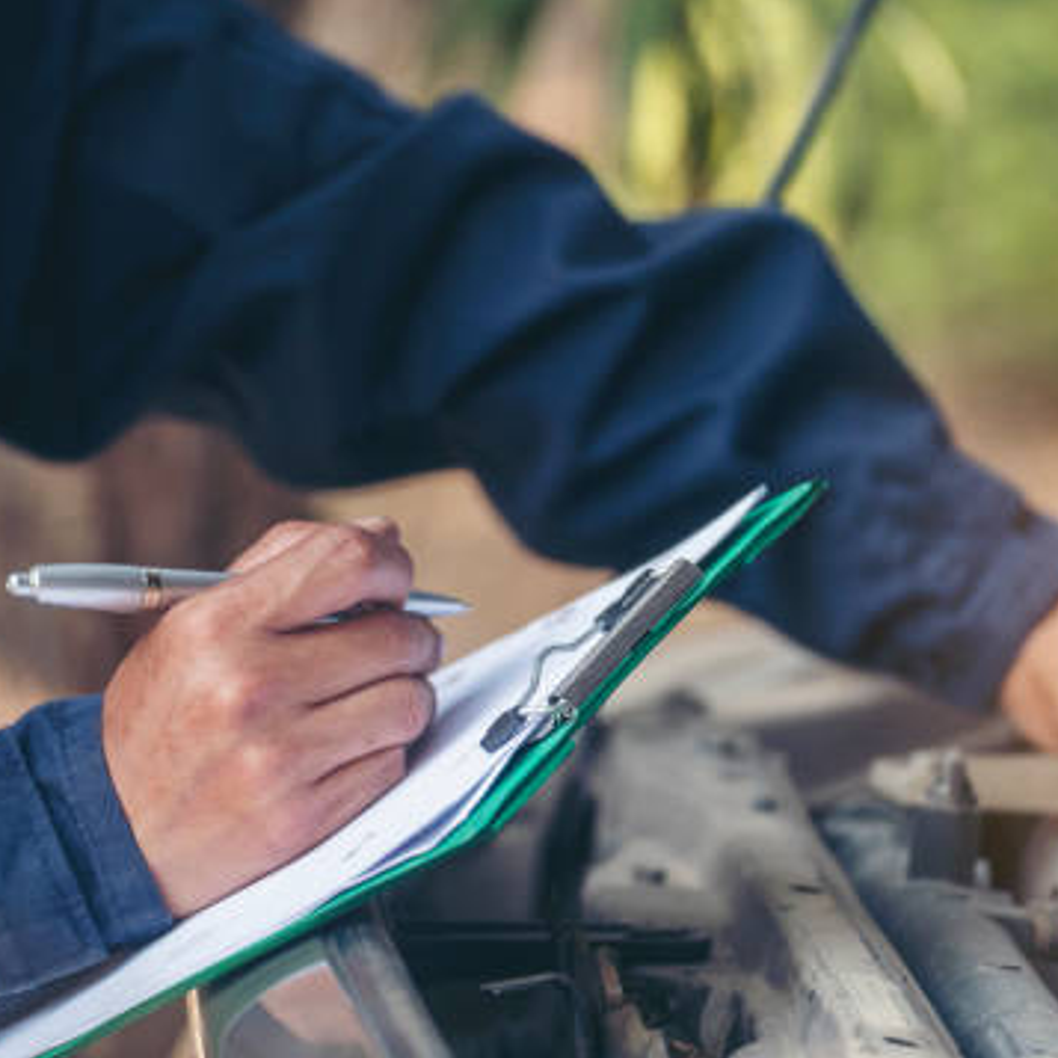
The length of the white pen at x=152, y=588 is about 5.5 inches.
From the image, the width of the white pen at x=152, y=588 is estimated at 0.5 inches.
